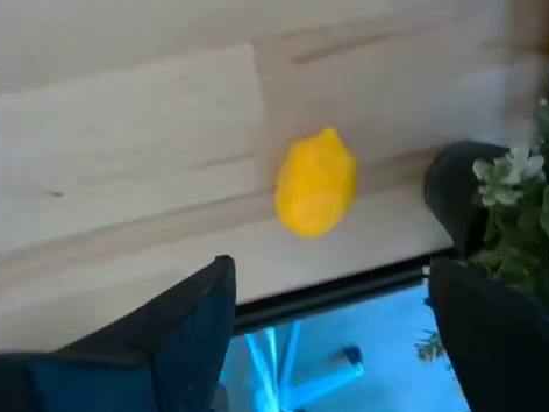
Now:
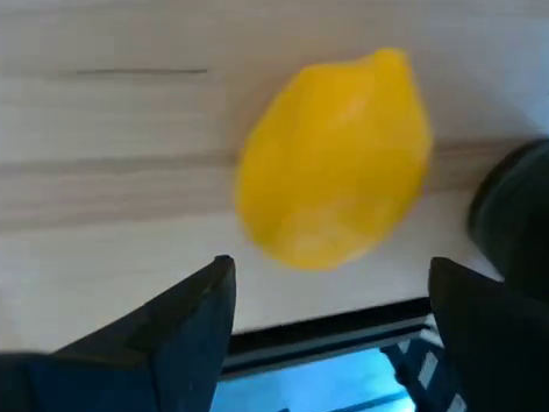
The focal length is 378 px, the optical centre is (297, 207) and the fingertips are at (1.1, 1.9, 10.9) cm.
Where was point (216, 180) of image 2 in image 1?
[266, 202]
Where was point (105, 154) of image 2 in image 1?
[215, 197]
